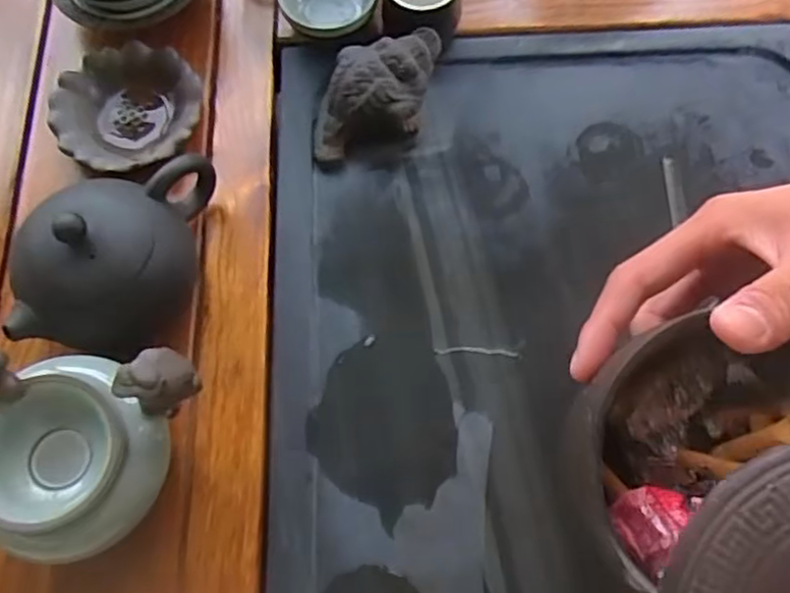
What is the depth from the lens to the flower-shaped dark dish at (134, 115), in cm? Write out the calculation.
Opposite edges: (47, 106), (201, 106)
Real span across the line of sight ~ 9.7 cm
Span in pixels = 201 - 47 = 154 px
Focal length ~ 700 px
Distance from the camera = focal length * real span / span in pixels = 700 * 9.7 / 154 = 44.1 cm
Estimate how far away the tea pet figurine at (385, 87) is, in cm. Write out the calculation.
Opposite edges: (435, 30), (319, 164)
Real span across the line of sight ~ 11.0 cm
Span in pixels = sqrt((435 - 319)**2 + (164 - 30)**2) = 177 px
Distance from the camera = focal length * real span / span in pixels = 700 * 11.0 / 177 = 43.5 cm
